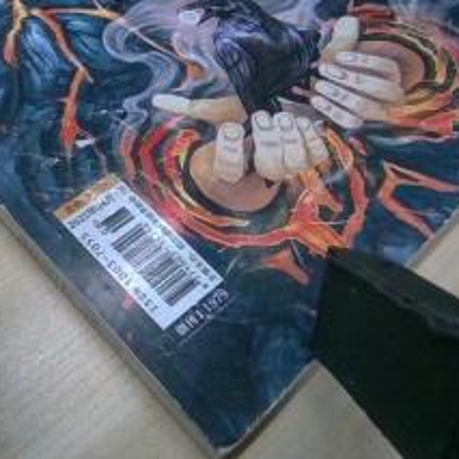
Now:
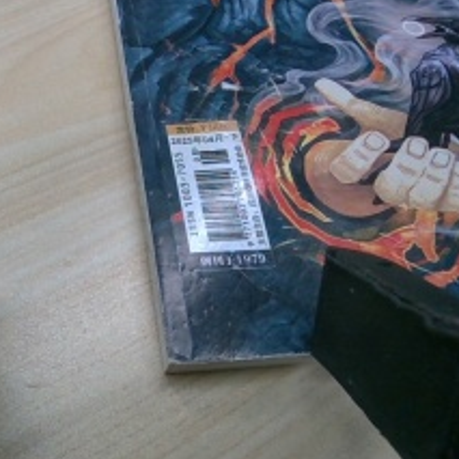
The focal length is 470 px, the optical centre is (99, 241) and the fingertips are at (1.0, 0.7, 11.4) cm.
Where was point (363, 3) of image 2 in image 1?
[137, 11]
